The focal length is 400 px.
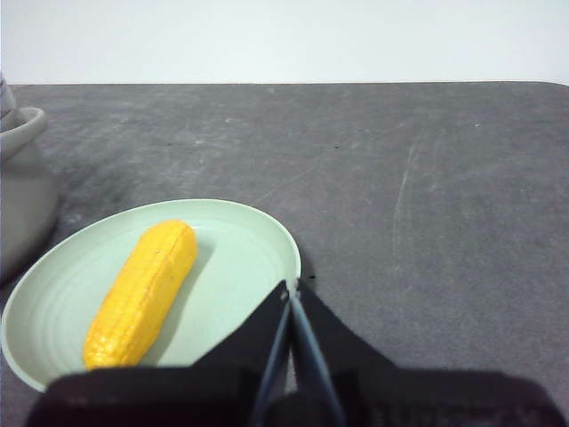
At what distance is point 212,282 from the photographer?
311mm

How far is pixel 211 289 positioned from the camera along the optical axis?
0.30m

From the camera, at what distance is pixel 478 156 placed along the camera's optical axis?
473 millimetres

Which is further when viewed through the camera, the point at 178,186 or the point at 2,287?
the point at 178,186

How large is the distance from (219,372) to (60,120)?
725mm

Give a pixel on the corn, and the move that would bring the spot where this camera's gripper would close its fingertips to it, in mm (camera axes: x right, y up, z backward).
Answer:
[142,293], offset (-94, -25, -120)

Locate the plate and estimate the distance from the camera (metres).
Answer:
(259,259), 0.326 metres

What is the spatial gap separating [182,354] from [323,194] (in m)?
0.22

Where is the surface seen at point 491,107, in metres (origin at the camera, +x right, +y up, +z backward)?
(0.301, 0.159, -0.608)

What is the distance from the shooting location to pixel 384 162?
47.5cm

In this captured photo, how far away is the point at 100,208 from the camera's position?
0.42m

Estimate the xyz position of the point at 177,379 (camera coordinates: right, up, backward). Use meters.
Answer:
(-0.016, -0.023, -0.055)

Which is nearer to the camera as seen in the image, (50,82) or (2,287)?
(2,287)

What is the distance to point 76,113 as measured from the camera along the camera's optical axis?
0.68 m

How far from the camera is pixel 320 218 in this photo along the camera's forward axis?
0.39 meters

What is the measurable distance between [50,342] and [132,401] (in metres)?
0.26

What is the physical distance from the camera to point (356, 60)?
2.403 feet

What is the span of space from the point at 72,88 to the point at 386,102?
0.63 meters

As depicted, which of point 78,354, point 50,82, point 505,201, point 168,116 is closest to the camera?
point 78,354
